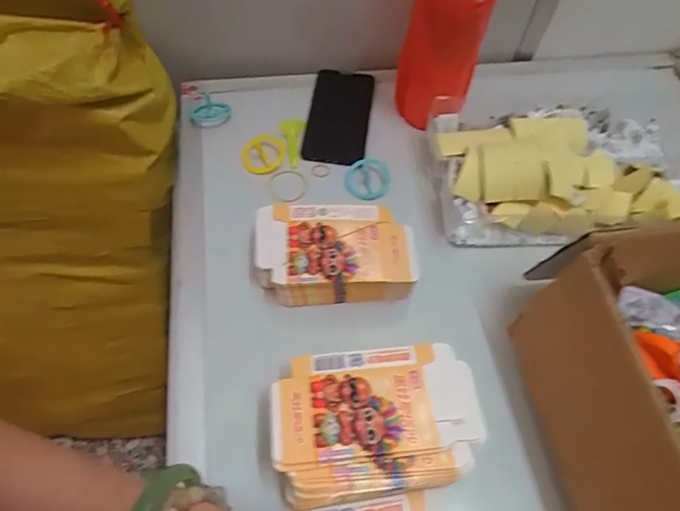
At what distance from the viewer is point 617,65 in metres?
0.673

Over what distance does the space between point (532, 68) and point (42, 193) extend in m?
0.641

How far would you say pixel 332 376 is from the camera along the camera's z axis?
0.387 meters

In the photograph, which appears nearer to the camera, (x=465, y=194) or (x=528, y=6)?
(x=465, y=194)

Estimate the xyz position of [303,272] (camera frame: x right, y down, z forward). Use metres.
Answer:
(-0.033, 0.015, 0.444)

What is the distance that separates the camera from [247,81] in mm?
648

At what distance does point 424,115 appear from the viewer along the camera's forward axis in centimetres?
60.3

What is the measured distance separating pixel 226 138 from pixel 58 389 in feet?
1.852

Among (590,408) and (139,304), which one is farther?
(139,304)

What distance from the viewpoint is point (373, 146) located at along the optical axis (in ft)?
2.037

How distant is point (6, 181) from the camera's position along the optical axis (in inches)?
21.51

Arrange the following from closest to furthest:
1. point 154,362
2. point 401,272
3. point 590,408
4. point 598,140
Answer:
point 590,408, point 401,272, point 598,140, point 154,362

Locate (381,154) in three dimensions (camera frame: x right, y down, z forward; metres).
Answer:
(0.052, -0.126, 0.611)

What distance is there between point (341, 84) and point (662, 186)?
1.277 ft

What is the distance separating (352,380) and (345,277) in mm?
97

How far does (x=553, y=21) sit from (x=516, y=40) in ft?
0.170

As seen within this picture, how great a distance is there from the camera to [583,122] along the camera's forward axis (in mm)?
587

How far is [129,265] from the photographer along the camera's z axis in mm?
671

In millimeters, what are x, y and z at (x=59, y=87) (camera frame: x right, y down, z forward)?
(-256, -153, 449)

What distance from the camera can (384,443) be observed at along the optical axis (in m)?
0.353

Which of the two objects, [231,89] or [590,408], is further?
[231,89]

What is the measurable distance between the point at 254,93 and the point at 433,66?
0.760 feet

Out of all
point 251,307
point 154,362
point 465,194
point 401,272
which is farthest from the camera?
point 154,362
